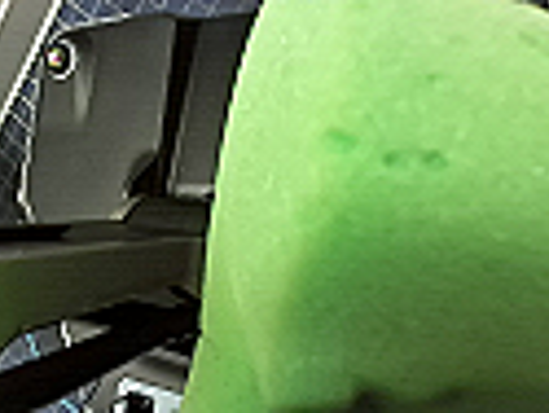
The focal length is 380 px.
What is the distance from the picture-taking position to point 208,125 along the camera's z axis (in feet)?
1.588

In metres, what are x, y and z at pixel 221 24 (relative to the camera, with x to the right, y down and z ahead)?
(-0.072, -0.247, 0.518)

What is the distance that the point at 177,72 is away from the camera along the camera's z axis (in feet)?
1.612

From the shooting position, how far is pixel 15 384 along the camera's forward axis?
0.160 m

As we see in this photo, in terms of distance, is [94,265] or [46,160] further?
[46,160]

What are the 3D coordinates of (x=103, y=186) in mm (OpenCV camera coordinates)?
(-221, -26, 481)

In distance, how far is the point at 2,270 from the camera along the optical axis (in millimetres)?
126

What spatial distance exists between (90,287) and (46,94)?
0.481 metres

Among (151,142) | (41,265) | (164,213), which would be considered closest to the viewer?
(41,265)

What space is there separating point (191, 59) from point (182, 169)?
0.503ft

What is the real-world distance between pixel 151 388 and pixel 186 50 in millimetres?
418

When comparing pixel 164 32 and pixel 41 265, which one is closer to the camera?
pixel 41 265

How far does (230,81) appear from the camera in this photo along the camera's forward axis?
491 millimetres

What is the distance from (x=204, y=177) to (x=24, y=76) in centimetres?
79.8

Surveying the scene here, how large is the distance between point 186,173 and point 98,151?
0.126 m

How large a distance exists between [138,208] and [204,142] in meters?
0.142

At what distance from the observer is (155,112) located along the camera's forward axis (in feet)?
1.551

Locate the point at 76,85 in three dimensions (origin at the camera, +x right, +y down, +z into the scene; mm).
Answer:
(-274, -168, 515)

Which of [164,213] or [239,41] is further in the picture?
[239,41]

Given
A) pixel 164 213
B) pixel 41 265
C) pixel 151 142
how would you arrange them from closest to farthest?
pixel 41 265 < pixel 164 213 < pixel 151 142

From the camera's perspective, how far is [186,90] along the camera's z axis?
503 millimetres

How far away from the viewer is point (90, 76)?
513mm

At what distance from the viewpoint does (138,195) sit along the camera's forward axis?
40.8 centimetres
